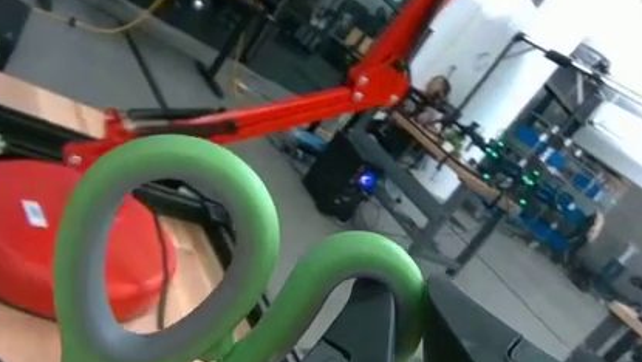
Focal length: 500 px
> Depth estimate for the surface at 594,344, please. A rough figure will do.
About 251 centimeters from the camera.
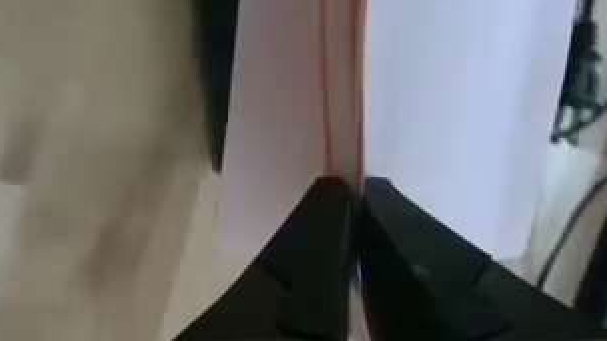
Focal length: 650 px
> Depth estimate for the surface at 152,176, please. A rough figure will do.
About 22 centimeters from the camera.
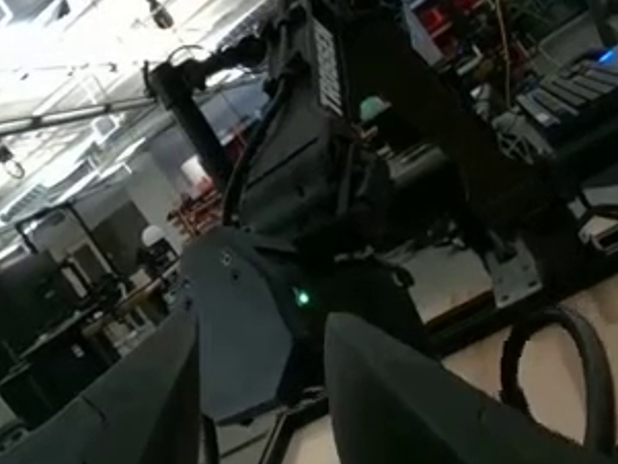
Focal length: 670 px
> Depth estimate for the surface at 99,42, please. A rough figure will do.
About 487 centimeters from the camera.
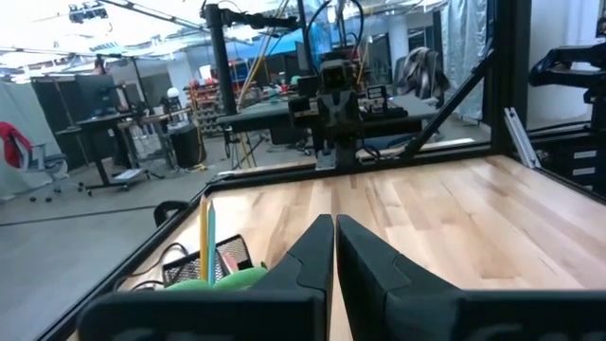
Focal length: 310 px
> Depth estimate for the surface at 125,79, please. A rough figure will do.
About 441 centimeters from the camera.
